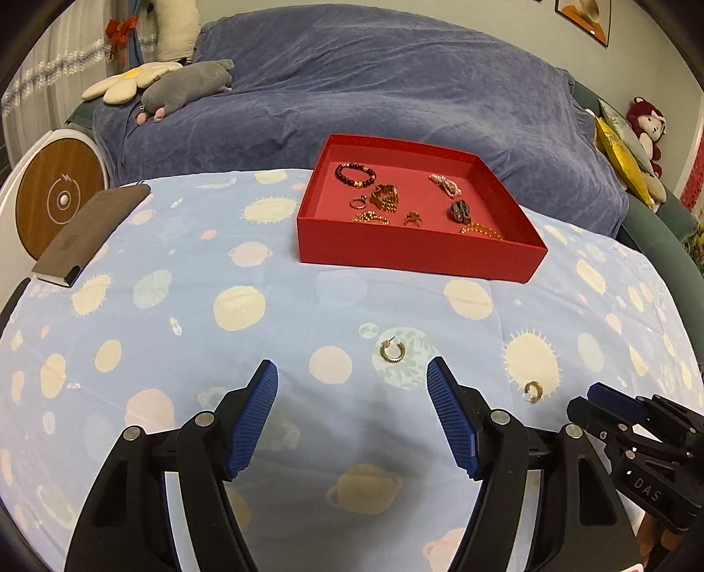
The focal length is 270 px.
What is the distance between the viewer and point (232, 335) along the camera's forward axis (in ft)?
0.62

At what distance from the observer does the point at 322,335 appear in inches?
7.79

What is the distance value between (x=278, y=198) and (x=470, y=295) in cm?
24.7

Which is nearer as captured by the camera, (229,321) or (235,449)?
(235,449)

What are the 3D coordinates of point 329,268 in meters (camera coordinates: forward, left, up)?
(0.242, 0.021, 0.025)

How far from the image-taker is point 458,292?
0.24 meters

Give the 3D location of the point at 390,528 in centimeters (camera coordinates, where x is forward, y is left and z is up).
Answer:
(11.5, -2.2, -13.5)

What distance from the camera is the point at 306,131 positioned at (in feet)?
2.19

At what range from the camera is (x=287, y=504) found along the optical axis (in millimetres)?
121

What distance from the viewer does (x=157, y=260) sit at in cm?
23.2

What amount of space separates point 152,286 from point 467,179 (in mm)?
465

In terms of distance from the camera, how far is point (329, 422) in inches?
6.22

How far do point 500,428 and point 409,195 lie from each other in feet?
1.07

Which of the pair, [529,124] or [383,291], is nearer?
[383,291]

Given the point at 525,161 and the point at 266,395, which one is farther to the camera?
the point at 525,161

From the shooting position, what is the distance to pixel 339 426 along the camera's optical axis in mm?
156

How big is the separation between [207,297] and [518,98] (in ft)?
4.63

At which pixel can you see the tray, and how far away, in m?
(418, 255), 0.232 m
